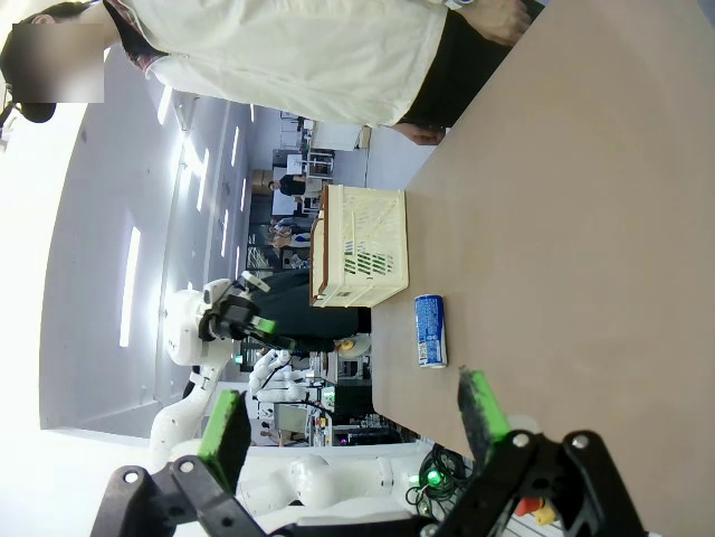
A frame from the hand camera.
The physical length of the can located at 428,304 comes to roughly 135 millimetres.
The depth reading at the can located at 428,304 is 741 millimetres.
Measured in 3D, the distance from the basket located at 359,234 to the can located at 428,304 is 291 millimetres.
